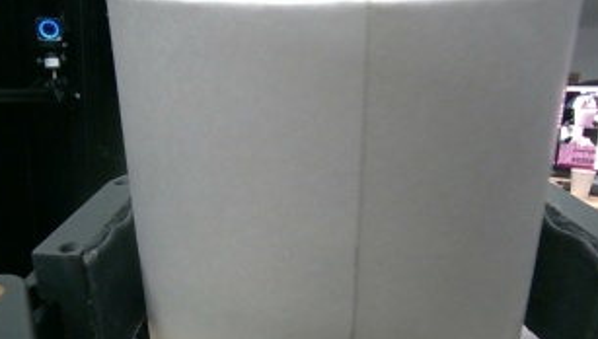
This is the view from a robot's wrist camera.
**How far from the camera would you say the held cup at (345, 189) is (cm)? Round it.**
5 cm

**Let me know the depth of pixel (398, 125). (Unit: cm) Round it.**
5 cm

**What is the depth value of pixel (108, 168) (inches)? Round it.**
60 in

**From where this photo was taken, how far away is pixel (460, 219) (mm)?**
52 mm

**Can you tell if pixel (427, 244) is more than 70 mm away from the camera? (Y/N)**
N

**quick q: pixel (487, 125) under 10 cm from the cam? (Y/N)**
Y

